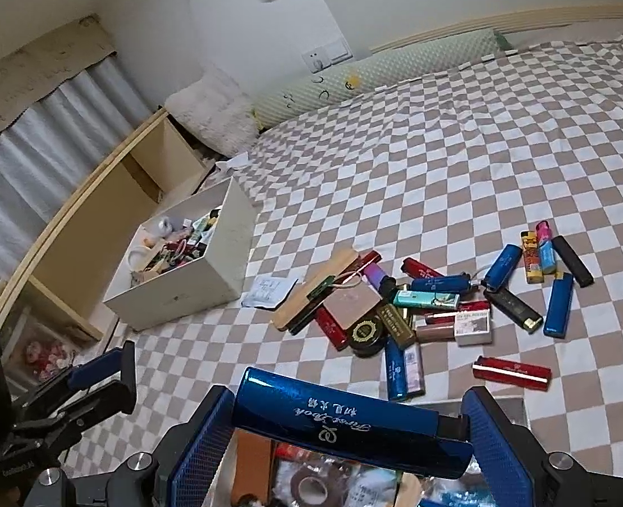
### What depth does the camera see the glossy blue lighter located at x=347, y=432 at in mm?
about 95 mm

### What depth does the camera see the point at x=347, y=148 at in mm?
about 822 mm

### What depth does the camera see the point at x=568, y=337 at in mm?
about 273 mm

### What depth does the camera see the point at x=353, y=351 at in mm?
about 415 mm

### What depth does the camera see the point at x=152, y=186 at in mm?
about 1264 mm

### What depth does the camera see the point at x=460, y=319 at in mm?
about 344 mm

### the point at x=249, y=429 or the point at x=273, y=321 nearer to camera
the point at x=249, y=429

### How much is the distance from the point at x=249, y=429 to the glossy blue lighter located at x=347, y=432 in mm?
about 34 mm

